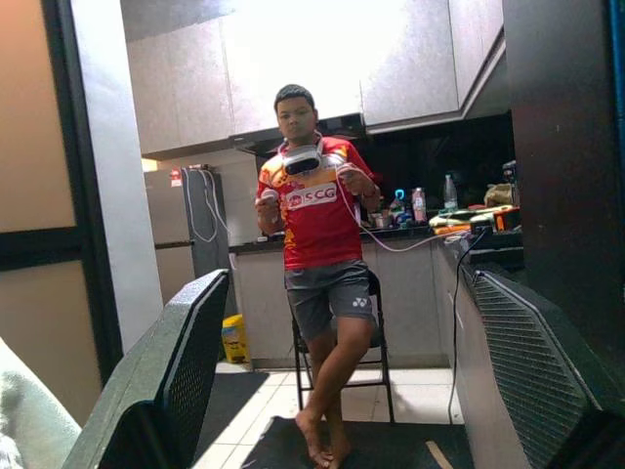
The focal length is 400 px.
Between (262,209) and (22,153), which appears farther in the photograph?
(262,209)

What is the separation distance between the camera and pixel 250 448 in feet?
4.770

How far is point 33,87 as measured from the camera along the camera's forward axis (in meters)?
0.922

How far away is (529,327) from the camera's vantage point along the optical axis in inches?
3.38

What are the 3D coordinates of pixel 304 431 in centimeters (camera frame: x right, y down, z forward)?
(-3.8, 70.1, 133.6)

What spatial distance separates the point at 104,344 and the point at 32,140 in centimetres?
52.2

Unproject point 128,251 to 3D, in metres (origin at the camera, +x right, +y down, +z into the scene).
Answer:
(-0.523, 0.073, 1.099)

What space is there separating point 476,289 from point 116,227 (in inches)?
44.20

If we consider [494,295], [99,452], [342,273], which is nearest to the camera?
[99,452]

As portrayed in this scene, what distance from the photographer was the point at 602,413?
0.067m

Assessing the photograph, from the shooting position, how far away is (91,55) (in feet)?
3.451

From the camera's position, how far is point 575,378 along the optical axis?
0.071m

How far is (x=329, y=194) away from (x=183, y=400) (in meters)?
1.334

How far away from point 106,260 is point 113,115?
0.407 metres

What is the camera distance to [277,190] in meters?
1.464

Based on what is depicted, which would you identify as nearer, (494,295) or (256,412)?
(494,295)

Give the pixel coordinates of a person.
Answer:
(317, 294)

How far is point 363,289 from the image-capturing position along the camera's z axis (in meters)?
1.338
